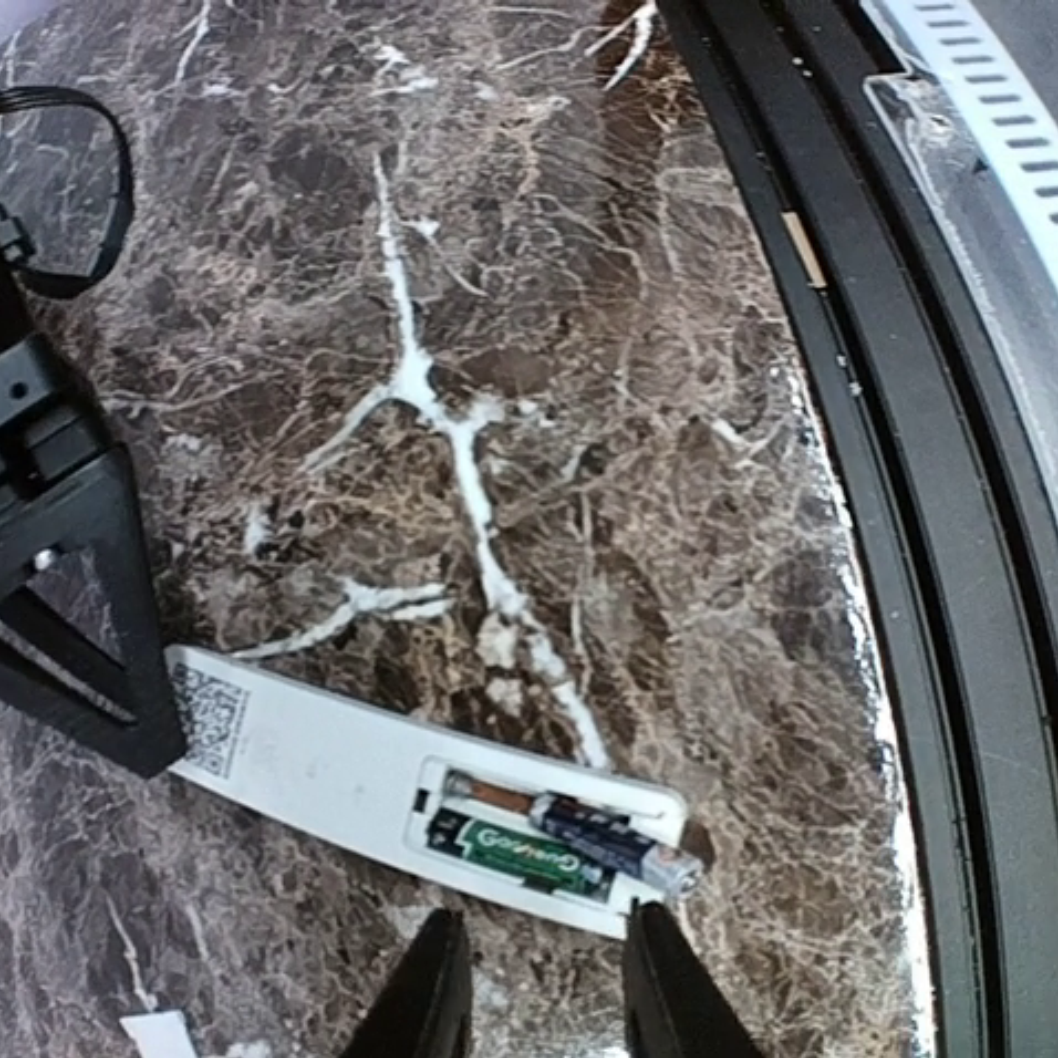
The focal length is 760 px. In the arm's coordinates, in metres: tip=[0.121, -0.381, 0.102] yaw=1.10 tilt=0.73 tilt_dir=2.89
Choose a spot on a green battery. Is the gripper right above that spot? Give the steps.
Green battery: at (552, 868)
Going straight down, the gripper lands at: (605, 864)
Gap right in the image ≈ -0.013 m
Gap up in the image ≈ -0.002 m
Image right, in the arm's axes = (cos(yaw), sin(yaw)) = (cos(1.10), sin(1.10)) = (0.454, 0.891)
Image up, in the arm's axes = (-sin(yaw), cos(yaw)) = (-0.891, 0.454)
Move = gap right × image right + gap up × image up = -0.013 × (0.454, 0.891) + (-0.002) × (-0.891, 0.454) = (-0.004, -0.012) m
Target = tip + move = (0.121, -0.381) + (-0.004, -0.012) = (0.117, -0.393) m
Distance to move = √((-0.004)² + (-0.012)²) = 0.013 m
Lined up (within 0.02 m)? 0.013 < 0.02, so yes
